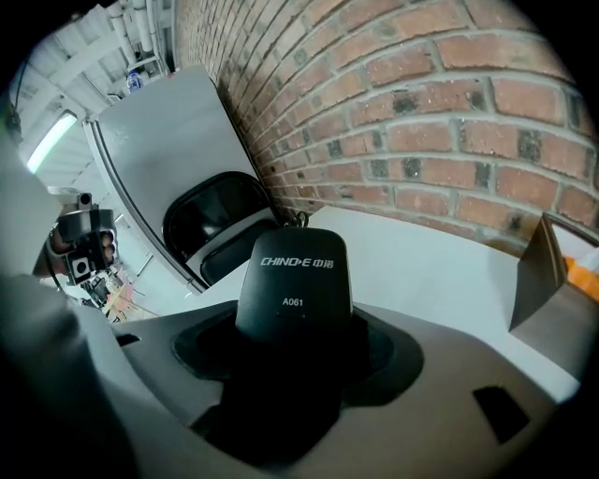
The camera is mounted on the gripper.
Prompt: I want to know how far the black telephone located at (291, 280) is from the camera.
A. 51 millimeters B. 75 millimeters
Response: B

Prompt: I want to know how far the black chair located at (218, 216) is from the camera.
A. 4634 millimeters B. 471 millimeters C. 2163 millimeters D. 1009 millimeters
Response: B

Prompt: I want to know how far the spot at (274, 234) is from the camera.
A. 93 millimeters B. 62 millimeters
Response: A

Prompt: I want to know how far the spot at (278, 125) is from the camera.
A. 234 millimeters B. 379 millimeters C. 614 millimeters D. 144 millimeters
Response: B

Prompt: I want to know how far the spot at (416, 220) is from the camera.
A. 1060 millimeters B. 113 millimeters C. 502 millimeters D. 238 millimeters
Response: D

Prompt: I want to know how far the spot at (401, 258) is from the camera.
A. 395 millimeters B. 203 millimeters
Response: B

